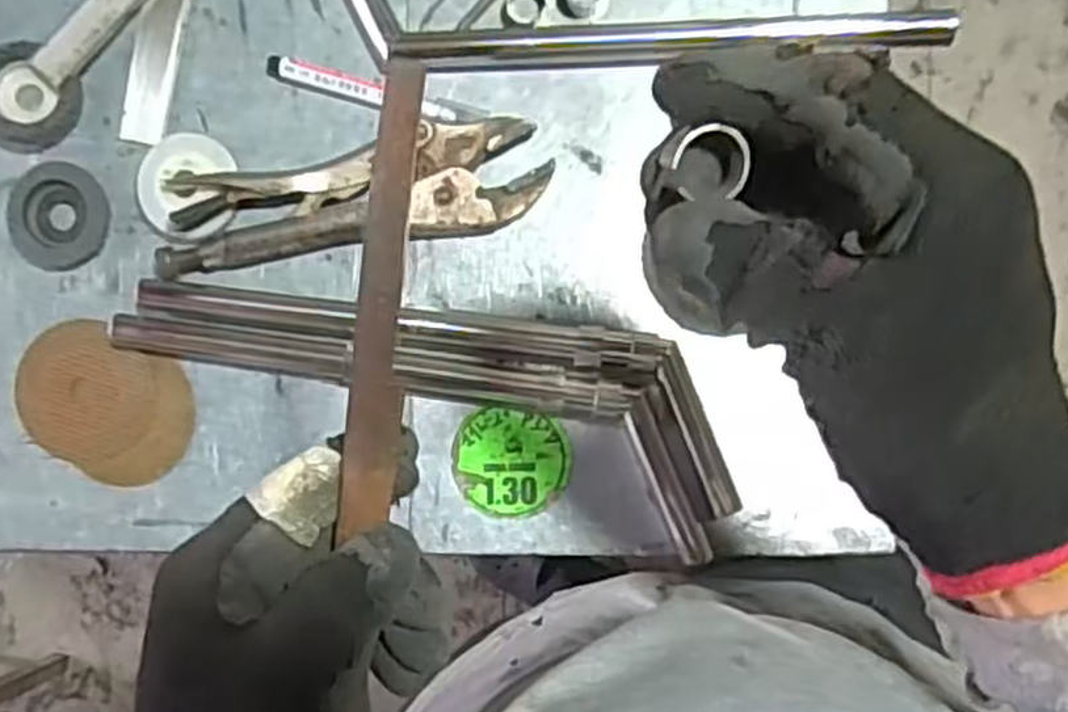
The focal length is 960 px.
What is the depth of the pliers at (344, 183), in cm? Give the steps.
Edge pixels: (171, 218), (554, 166)
Physical size parallel to the image plane ≈ 21.7 cm
Size in pixels = √((554 - 171)² + (218 - 166)²) = 387 px
Depth = focal length × physical size / size in pixels = 960 × 21.7 / 387 = 53.8 cm
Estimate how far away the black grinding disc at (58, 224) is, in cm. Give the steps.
Edge pixels: (57, 161), (57, 273)
Physical size parallel to the image plane ≈ 6.6 cm
Size in pixels = 273 - 161 = 112 px
Depth = focal length × physical size / size in pixels = 960 × 6.6 / 112 = 56.6 cm
